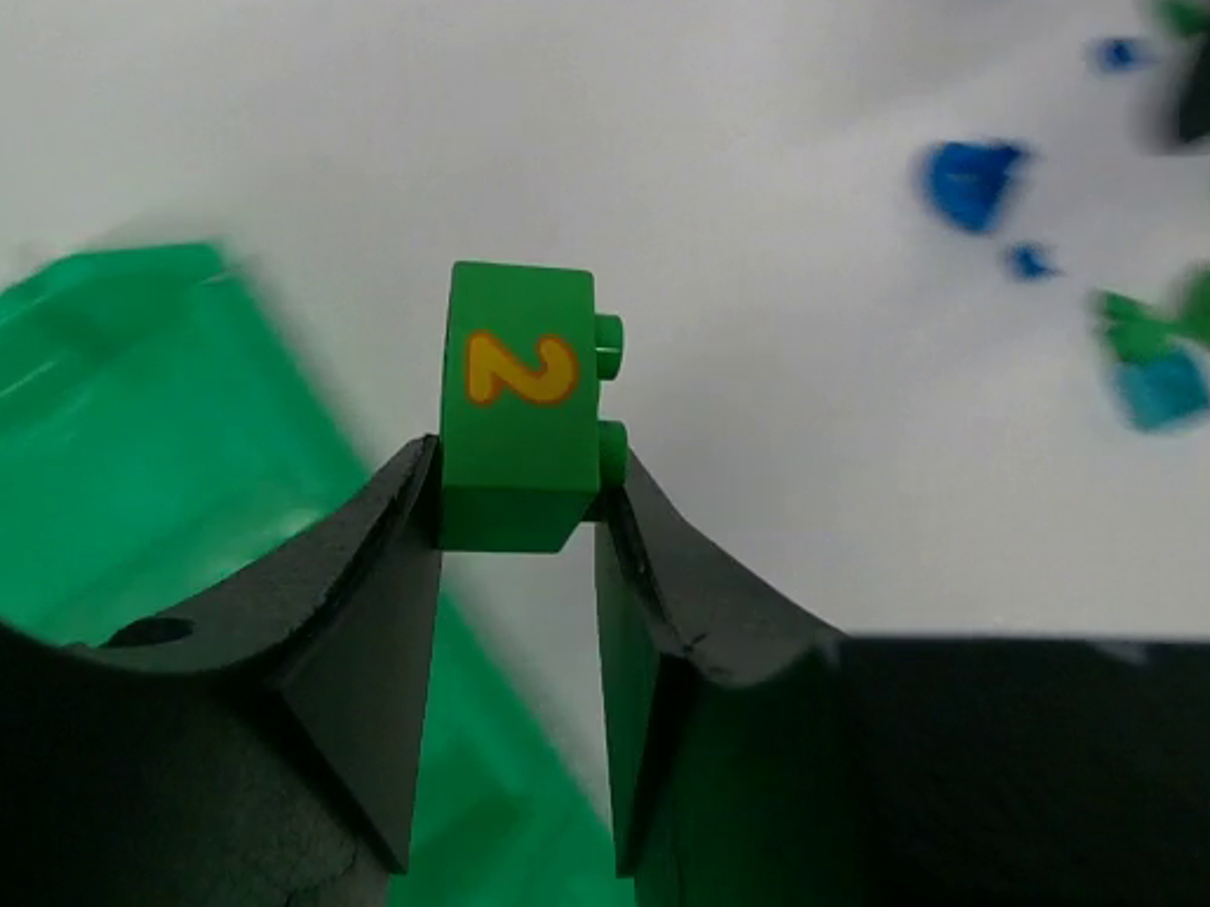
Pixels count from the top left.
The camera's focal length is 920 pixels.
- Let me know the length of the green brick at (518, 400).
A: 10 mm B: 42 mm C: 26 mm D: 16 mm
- B: 42 mm
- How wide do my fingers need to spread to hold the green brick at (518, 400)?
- 20 mm
